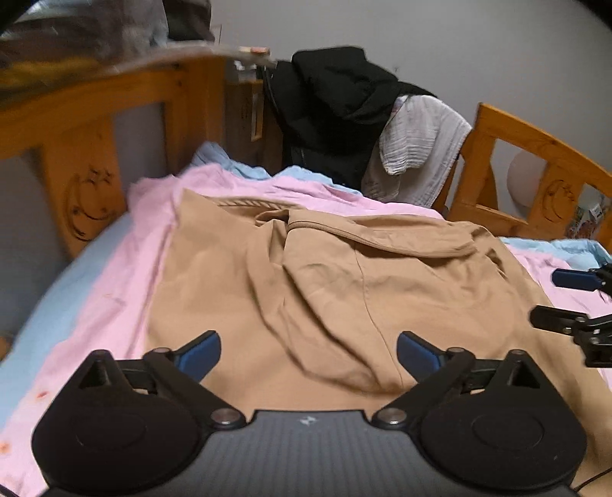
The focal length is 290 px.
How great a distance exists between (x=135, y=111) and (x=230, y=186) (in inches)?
7.94

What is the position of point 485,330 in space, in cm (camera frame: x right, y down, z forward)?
(17.0, 6.5, 23.4)

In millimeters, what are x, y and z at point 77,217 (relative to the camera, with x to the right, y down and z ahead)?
(-295, -60, 263)

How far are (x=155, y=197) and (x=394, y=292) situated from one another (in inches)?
13.29

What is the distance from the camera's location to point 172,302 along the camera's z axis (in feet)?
0.71

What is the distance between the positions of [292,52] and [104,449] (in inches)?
88.77

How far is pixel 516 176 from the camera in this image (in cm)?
167.3

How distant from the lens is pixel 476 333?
0.23m

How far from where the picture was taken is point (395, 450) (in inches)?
1.85

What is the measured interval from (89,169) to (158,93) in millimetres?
176

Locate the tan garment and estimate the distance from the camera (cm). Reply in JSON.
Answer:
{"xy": [325, 291], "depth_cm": 24.0}

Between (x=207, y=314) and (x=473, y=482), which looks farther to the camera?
(x=207, y=314)

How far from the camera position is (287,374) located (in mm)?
199

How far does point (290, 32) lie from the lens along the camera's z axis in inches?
60.66

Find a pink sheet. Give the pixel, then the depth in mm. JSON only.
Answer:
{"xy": [126, 283], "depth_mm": 244}

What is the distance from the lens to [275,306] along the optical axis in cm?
23.8

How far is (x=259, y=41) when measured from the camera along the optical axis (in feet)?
5.28

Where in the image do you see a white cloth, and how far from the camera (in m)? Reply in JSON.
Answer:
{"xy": [417, 145], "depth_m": 0.776}

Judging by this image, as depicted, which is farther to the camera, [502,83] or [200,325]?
[502,83]

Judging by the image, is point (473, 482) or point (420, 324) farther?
point (420, 324)
